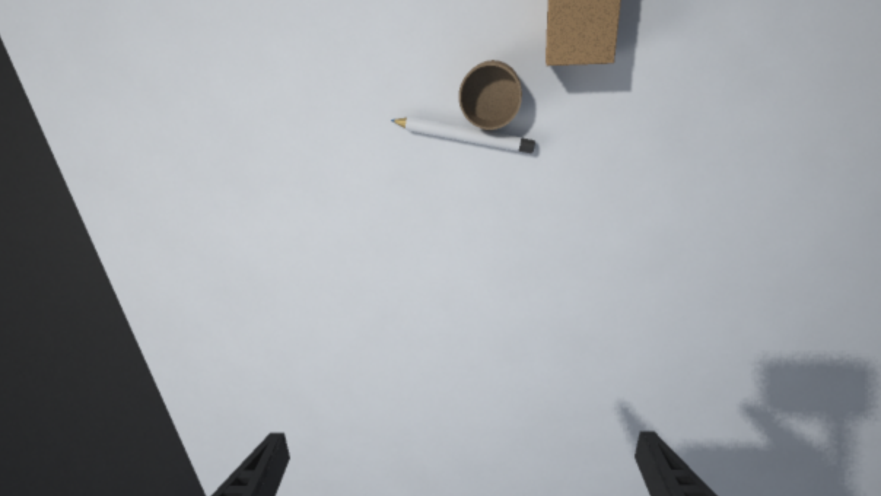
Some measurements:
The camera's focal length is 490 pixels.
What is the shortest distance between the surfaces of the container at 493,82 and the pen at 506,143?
6 mm

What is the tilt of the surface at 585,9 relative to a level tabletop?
0 deg

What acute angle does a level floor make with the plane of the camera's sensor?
28 deg

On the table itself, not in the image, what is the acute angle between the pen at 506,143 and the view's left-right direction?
8 deg

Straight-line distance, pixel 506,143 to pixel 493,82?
44 mm

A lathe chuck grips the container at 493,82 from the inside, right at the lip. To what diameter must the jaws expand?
41 mm

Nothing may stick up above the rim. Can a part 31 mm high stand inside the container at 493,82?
no

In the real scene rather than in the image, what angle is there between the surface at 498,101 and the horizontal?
0 deg

